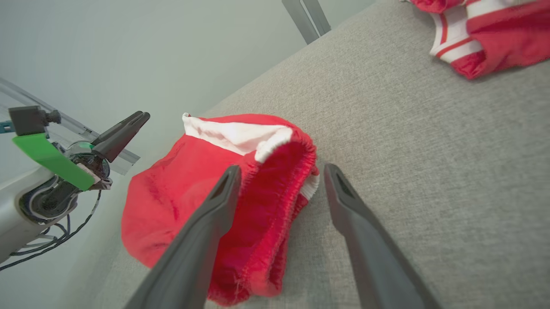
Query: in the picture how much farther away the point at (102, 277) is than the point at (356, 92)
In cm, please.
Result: Roughly 11.1 centimetres farther from the camera.
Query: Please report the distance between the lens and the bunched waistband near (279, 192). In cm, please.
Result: 11.9 centimetres, roughly.
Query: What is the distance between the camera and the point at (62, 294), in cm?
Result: Somewhere near 37.0 centimetres.
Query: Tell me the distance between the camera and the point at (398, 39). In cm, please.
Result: 19.0 centimetres or so.
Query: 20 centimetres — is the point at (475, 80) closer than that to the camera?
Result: yes
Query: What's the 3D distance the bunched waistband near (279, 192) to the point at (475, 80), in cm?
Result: It's about 13.7 centimetres.
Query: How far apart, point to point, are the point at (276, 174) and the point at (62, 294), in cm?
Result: 53.4 centimetres
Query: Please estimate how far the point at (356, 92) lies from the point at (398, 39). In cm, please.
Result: About 6.7 centimetres apart.
